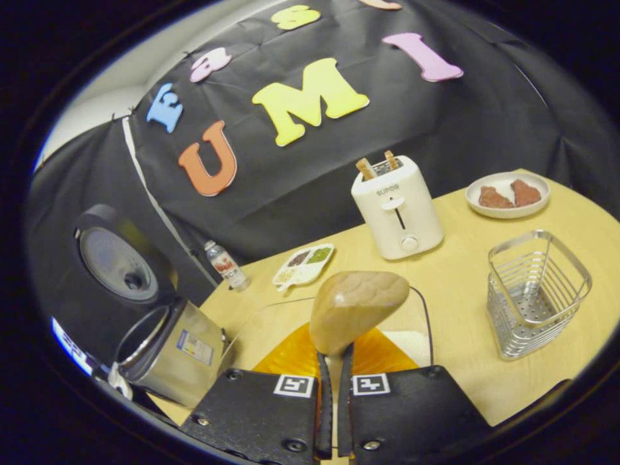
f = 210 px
**Judging by depth only, is the wooden spoon at x=354, y=309 nearer to the viewer than the rice container at x=413, y=336?**
Yes

**How much distance separates the camera from pixel x=401, y=263, in cm?**
36.4

**Estimate the camera's range to pixel x=283, y=174. I need it in cm.**
68.6

**Which has more distance from the camera: pixel x=473, y=332 or pixel x=325, y=352?**
pixel x=473, y=332

**Can you tell how far pixel x=303, y=356 is from the camera, in cm?**
9.3

